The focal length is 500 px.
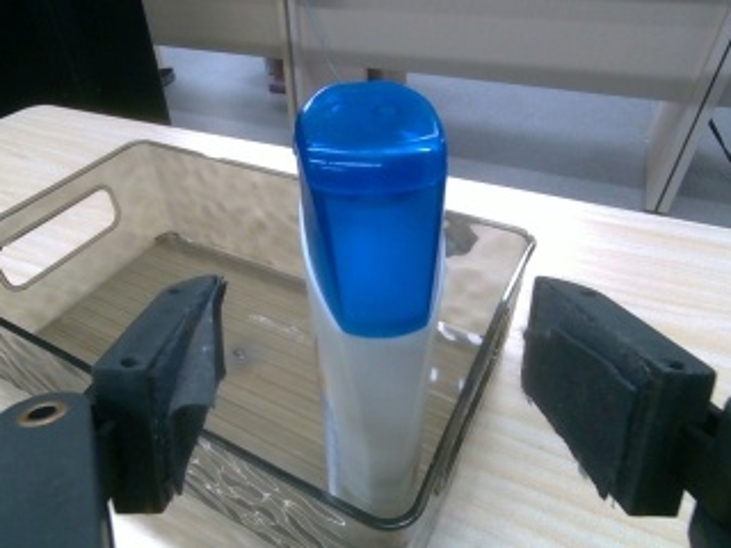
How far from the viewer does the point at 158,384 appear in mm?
66

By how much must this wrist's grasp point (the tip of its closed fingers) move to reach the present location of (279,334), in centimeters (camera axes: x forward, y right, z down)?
(17.8, -5.1, 2.7)

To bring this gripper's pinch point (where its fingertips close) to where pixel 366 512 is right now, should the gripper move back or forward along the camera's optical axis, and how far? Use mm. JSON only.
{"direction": "forward", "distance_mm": 24}

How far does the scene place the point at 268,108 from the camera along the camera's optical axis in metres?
2.185

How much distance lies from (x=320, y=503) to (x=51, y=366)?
0.434ft

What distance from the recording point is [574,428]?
8.7 centimetres

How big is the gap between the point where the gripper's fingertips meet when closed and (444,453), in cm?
6.7

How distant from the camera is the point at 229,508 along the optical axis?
0.647 ft

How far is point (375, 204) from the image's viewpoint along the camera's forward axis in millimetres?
98

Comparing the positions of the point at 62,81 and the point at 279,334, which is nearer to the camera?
the point at 279,334

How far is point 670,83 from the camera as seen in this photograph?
1418 millimetres

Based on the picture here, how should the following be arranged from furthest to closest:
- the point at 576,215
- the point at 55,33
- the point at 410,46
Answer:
the point at 410,46
the point at 55,33
the point at 576,215

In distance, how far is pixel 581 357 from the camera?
8.5 cm

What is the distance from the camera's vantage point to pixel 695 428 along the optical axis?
7.1cm

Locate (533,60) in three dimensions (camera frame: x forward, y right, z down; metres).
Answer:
(1.448, 0.475, -0.608)

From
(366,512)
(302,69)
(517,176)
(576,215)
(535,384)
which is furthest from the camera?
(517,176)

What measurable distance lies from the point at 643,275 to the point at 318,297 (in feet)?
0.957

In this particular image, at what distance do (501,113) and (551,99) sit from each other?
0.946 ft

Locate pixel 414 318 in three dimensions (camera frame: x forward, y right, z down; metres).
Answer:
(0.109, 0.010, 0.010)

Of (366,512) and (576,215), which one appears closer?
(366,512)

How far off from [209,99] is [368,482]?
2430 mm

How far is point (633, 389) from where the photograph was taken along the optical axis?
0.073 meters

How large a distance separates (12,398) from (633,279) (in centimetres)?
37.7

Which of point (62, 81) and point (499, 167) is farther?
point (499, 167)

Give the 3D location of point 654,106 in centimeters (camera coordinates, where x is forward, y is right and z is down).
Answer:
(225.6, 125.5, -73.3)

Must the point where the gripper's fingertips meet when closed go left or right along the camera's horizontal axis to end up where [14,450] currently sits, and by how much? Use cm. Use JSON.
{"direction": "left", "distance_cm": 4.0}

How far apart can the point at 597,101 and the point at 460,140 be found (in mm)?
749
